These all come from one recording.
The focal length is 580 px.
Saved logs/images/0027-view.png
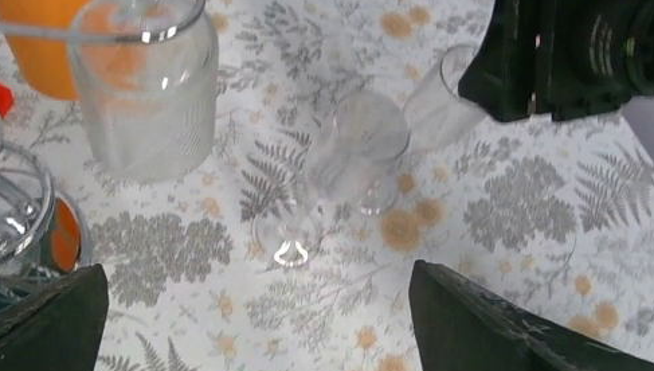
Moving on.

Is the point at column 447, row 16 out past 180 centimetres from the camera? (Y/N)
N
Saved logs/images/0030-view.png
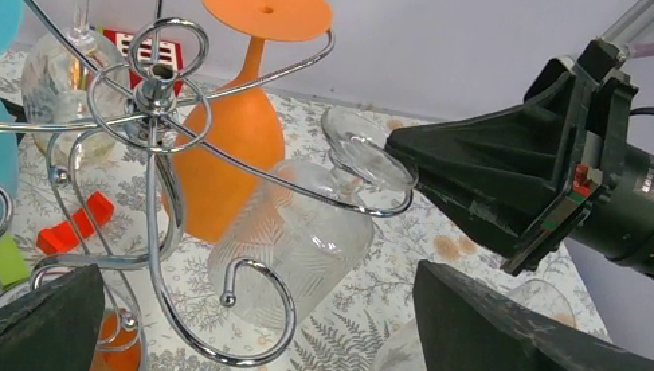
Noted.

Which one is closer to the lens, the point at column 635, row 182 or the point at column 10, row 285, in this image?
I'd say the point at column 635, row 182.
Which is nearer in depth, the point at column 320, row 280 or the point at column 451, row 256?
The point at column 320, row 280 is the nearer one.
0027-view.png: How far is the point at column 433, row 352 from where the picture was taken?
The camera is 13 centimetres from the point at column 433, row 352.
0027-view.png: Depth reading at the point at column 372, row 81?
It's 67 centimetres away.
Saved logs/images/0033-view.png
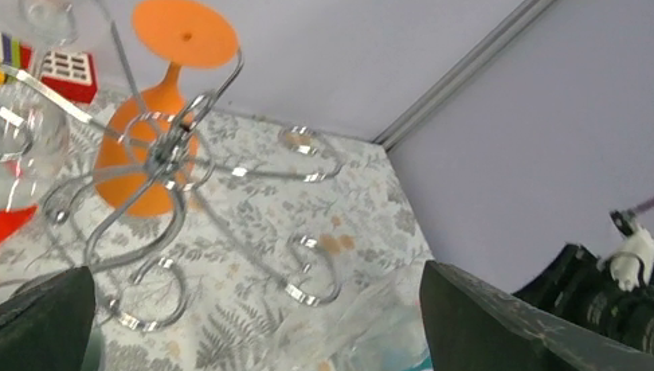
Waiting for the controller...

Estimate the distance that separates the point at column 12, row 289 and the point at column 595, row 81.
I get 84 centimetres.
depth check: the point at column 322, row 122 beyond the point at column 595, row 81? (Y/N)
Y
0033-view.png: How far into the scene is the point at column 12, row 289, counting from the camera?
I'd say 54 centimetres.
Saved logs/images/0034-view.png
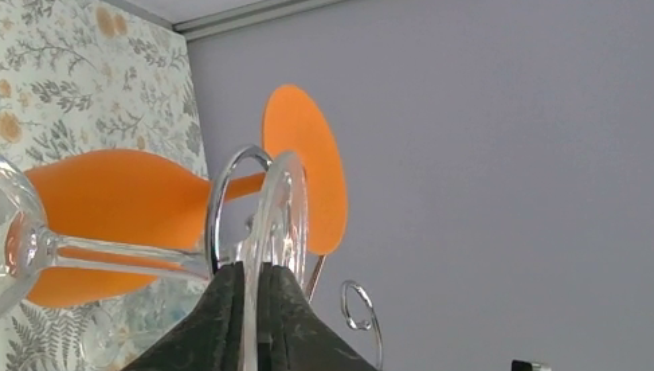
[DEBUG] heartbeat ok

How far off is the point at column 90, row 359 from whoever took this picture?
The point at column 90, row 359 sits about 59 centimetres away.
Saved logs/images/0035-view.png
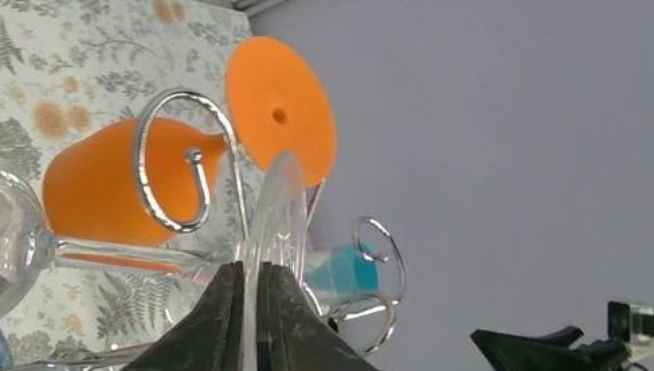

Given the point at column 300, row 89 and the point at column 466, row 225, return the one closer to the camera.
That's the point at column 300, row 89.
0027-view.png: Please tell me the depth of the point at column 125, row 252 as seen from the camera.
Looks like 50 centimetres.
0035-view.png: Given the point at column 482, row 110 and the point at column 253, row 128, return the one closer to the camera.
The point at column 253, row 128 is nearer.
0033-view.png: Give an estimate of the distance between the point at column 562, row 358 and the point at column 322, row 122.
approx 99 centimetres
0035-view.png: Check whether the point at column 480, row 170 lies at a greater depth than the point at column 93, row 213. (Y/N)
Y
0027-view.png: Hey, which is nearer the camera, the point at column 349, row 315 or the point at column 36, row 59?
I'd say the point at column 36, row 59.
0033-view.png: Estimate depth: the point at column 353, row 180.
Around 103 centimetres.
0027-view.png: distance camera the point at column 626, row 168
74 centimetres.
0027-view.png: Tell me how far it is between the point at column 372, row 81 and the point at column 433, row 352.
They're about 56 centimetres apart.
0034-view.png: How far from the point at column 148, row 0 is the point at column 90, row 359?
Best guess: 53 centimetres.
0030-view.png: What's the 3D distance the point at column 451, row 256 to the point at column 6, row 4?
Estimated: 65 centimetres.
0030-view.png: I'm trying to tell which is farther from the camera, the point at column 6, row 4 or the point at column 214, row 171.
I'd go with the point at column 214, row 171.
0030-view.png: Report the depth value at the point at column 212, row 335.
Depth: 55 centimetres.
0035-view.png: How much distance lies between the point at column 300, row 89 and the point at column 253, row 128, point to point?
Roughly 4 centimetres.
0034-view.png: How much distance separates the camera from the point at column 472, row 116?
The camera is 92 centimetres from the point at column 472, row 116.
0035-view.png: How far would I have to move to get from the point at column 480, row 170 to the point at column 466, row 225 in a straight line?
I'd say 9 centimetres.
